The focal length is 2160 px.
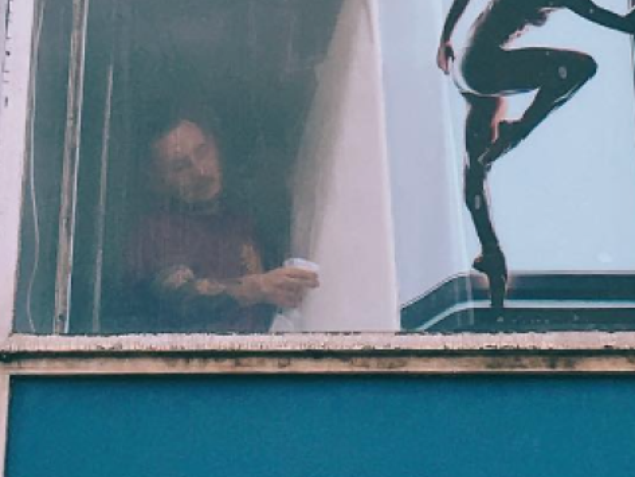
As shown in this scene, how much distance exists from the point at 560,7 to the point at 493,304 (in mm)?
1003

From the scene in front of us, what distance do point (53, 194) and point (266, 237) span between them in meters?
0.62

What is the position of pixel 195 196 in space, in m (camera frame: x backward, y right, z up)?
(-6.17, -0.35, 0.12)

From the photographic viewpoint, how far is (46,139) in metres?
6.20

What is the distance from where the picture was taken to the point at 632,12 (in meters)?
6.34

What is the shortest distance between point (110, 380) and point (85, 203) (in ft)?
2.04

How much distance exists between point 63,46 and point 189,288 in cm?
87

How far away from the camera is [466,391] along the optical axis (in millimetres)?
5712

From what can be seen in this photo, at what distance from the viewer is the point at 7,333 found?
585 cm

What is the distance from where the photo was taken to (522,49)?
6342 mm

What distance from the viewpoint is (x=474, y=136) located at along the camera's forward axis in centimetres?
623

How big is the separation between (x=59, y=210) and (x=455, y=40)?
49.8 inches

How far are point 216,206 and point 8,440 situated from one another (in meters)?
0.94

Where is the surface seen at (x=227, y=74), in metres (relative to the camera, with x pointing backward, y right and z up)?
(-6.35, -0.26, 0.48)

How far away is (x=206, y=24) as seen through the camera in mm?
6412

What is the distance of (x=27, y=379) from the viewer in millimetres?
5769

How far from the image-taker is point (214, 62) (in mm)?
6357

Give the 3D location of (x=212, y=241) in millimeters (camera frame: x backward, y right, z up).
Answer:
(-6091, -295, -7)
